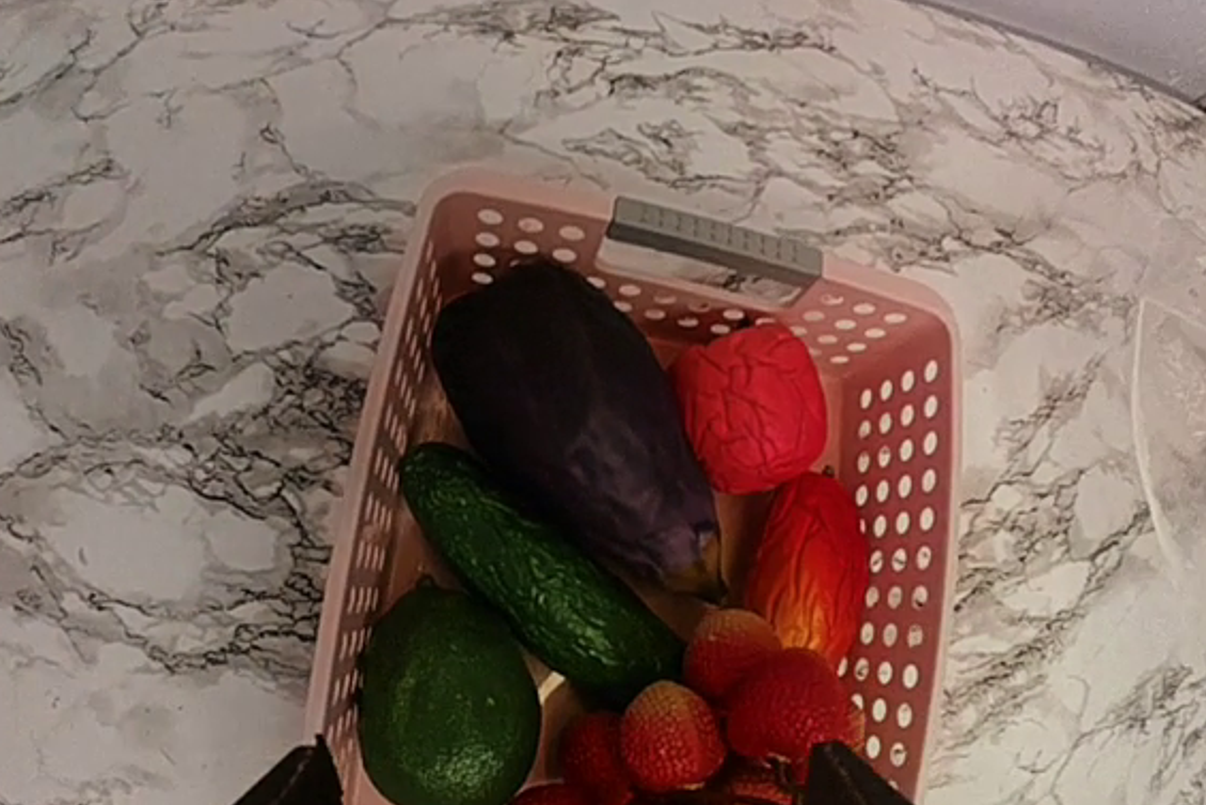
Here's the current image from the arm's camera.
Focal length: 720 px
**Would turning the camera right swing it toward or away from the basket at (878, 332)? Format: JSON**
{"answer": "toward"}

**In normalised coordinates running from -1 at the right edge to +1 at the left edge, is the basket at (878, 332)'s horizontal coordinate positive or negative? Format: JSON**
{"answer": "negative"}

